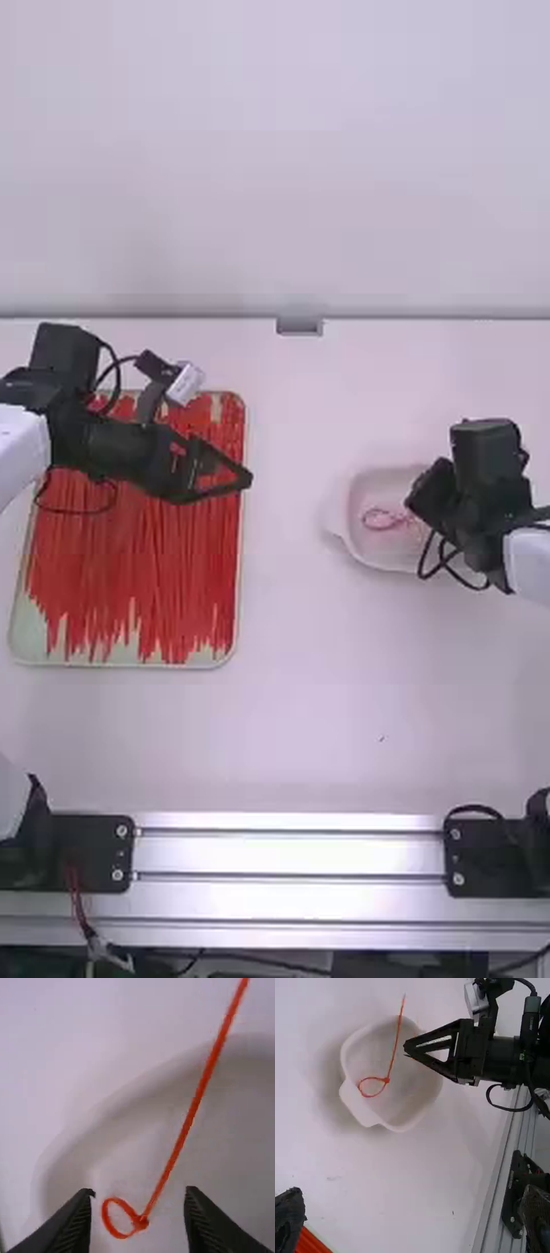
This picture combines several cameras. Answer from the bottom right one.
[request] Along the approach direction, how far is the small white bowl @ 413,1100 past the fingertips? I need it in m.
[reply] Roughly 0.279 metres ahead of the tips.
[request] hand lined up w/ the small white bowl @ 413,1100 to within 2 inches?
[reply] No
